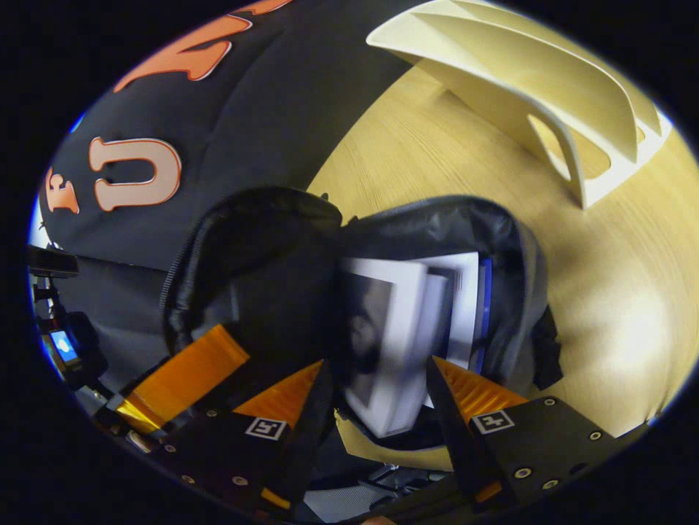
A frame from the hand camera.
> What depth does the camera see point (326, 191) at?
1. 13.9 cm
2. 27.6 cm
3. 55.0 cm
3.
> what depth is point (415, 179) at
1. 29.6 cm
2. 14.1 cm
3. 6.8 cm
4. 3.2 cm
1.
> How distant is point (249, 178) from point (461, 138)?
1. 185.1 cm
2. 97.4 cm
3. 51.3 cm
3.
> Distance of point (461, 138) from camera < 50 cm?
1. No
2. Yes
2.
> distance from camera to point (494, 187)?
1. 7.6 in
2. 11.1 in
1.
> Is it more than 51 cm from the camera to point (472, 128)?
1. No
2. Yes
1.
